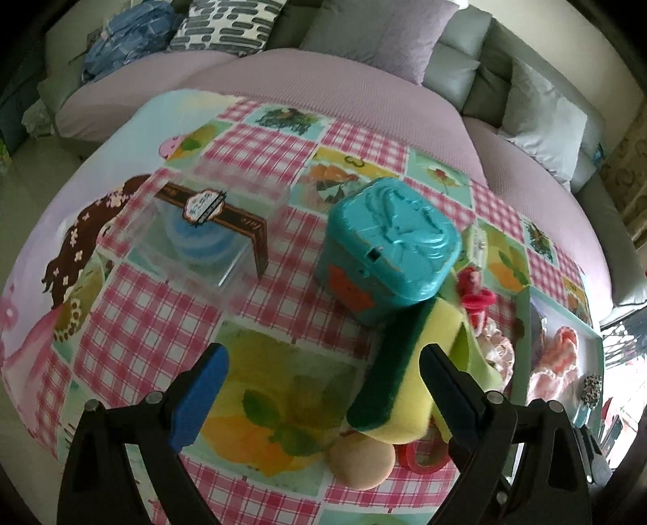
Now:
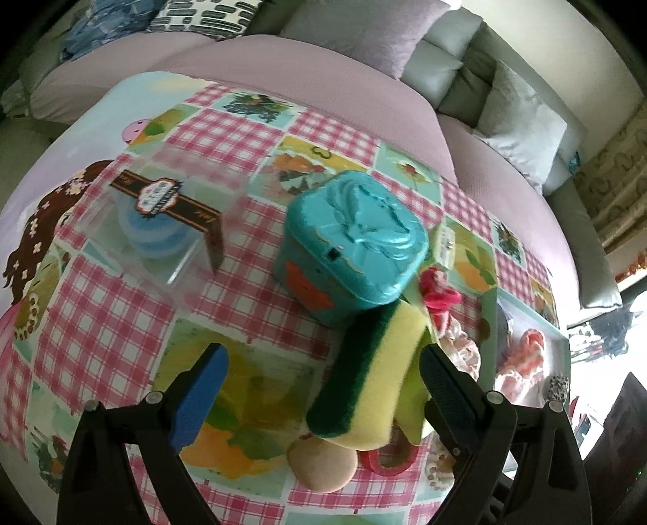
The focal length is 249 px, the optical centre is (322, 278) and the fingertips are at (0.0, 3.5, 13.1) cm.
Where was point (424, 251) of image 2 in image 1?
[458, 251]
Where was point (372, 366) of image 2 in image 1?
[411, 362]
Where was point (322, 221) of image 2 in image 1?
[362, 225]
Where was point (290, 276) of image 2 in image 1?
[333, 278]
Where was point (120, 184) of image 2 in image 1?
[166, 195]
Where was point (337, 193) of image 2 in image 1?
[373, 198]
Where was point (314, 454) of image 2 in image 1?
[353, 451]
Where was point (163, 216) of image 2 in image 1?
[210, 224]
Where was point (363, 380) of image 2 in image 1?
[402, 374]
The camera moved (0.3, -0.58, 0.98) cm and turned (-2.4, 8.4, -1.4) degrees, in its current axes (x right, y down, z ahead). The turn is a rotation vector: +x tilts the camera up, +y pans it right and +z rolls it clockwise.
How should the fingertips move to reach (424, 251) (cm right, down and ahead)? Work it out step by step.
In image 1: (458, 251)
Lens distortion: too large to triangulate
Depth ≈ 15.0 cm
Right of the camera ≈ 6.6 cm
Down from the camera ≈ -1.7 cm
Offset = (right, down, depth) − fingertips = (6.6, -1.7, 15.0) − (0.0, 3.5, 13.1) = (6.6, -5.2, 1.9) cm
Between the fingers? no
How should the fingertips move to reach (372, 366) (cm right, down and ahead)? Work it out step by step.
In image 1: (411, 362)
Lens distortion: too large to triangulate
Depth ≈ 12.7 cm
Right of the camera ≈ 2.7 cm
Down from the camera ≈ 4.8 cm
Offset = (right, down, depth) − fingertips = (2.7, 4.8, 12.7) − (0.0, 3.5, 13.1) = (2.7, 1.3, -0.4) cm
Between the fingers? maybe
